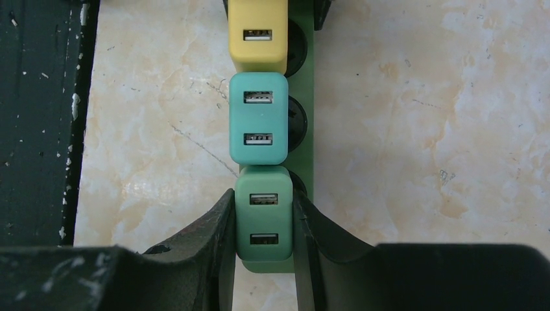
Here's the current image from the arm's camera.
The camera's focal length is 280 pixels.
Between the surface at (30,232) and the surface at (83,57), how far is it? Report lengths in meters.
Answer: about 0.136 meters
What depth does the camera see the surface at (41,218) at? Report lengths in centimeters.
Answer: about 20.6 centimeters
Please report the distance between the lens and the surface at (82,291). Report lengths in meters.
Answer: about 0.031 meters
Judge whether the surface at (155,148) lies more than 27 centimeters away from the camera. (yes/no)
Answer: no
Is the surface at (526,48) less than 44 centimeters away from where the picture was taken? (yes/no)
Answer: yes
